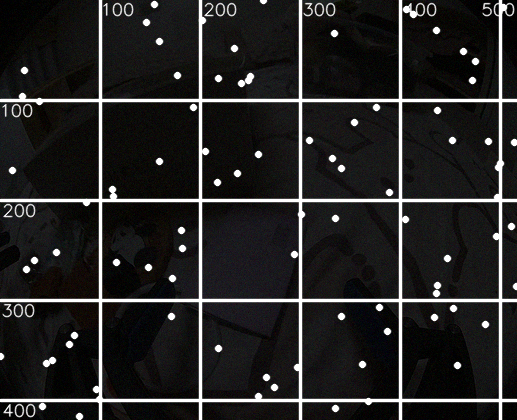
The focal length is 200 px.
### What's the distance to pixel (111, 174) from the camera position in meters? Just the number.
0.147

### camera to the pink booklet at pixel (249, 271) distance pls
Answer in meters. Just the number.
0.139

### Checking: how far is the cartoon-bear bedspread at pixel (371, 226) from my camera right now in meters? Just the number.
0.156

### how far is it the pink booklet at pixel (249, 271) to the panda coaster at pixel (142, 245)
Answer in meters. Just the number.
0.098

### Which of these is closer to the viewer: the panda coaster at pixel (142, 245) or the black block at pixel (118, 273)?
black block

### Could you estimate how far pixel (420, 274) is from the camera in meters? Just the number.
0.121

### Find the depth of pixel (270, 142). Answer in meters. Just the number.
0.243

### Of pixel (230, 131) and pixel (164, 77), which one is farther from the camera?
pixel (164, 77)

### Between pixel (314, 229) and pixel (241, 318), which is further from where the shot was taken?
pixel (314, 229)

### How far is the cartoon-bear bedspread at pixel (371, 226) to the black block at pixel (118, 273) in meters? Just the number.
0.207

